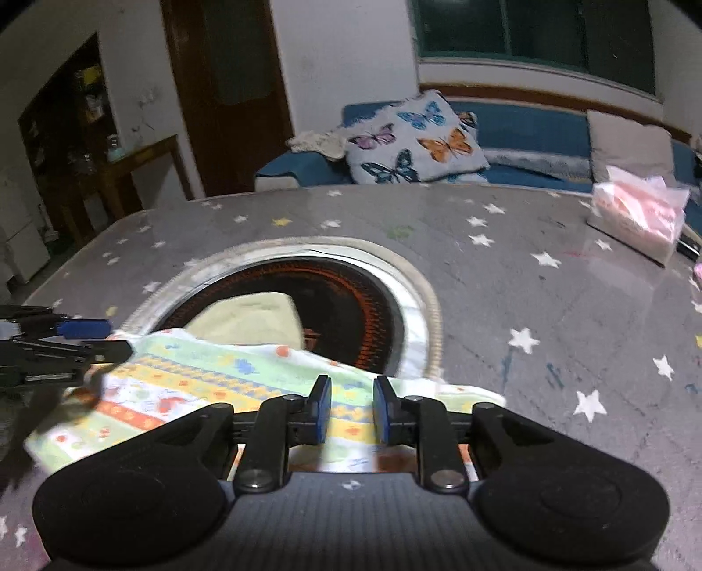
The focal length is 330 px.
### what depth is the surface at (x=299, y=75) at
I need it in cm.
The camera is 157.9 cm from the surface at (x=299, y=75).

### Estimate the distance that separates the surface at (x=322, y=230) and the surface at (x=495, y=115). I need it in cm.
approx 152.0 cm

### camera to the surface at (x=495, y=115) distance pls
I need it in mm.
Approximately 1350 mm.

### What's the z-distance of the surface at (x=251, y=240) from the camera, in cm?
That's 38.8 cm.

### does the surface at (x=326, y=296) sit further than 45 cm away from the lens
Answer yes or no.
No

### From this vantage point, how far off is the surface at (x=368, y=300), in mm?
Its depth is about 270 mm.

